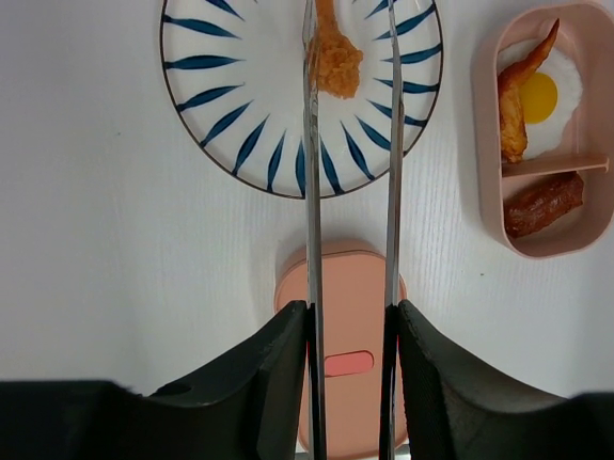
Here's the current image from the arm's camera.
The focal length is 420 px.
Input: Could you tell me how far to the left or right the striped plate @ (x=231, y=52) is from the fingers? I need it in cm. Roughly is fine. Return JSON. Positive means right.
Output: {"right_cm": -9}
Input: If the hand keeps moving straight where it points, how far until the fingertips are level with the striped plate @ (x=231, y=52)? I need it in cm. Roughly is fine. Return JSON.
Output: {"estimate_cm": 22}
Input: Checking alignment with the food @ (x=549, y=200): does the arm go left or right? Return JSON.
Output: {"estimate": "right"}
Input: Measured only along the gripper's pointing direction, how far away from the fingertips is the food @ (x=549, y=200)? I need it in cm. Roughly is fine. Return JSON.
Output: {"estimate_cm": 18}
